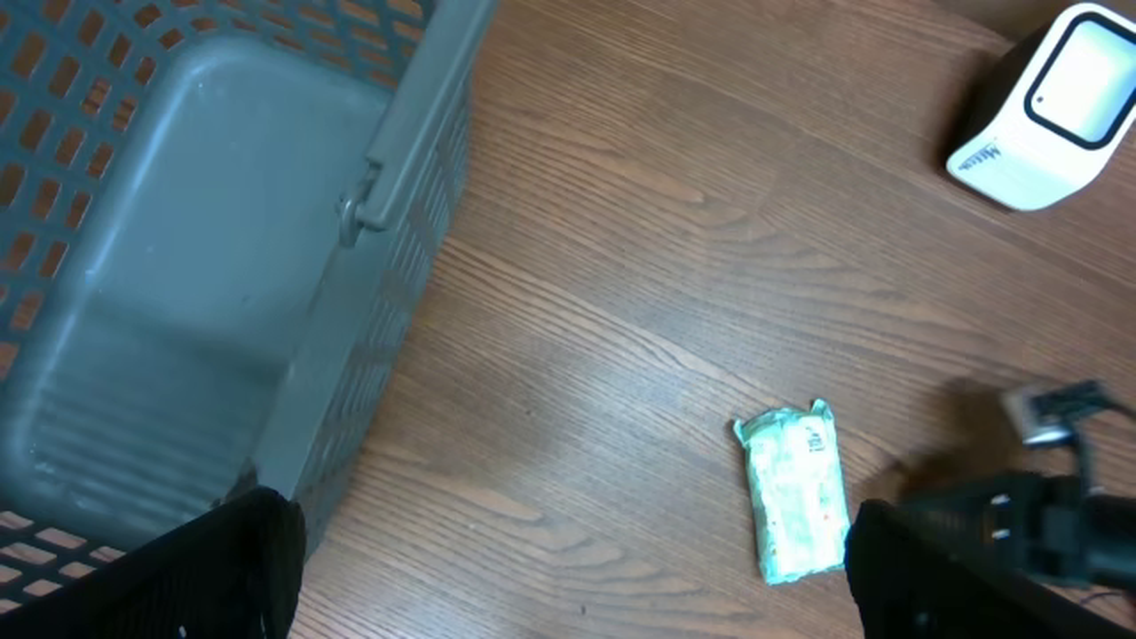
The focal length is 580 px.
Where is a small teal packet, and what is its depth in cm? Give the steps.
Location: (787, 437)
Opposite edges: (781, 408), (812, 572)
Size in pixels = √((812 - 781)² + (572 - 408)²) = 167 px
Actual size ≈ 12.3 cm
Distance = focal length × actual size / size in pixels = 580 × 12.3 / 167 = 42.7 cm
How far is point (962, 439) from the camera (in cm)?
46.6
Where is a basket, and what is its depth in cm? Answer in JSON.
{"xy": [235, 132], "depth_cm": 44.0}
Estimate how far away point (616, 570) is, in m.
0.437
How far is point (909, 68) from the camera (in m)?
0.495
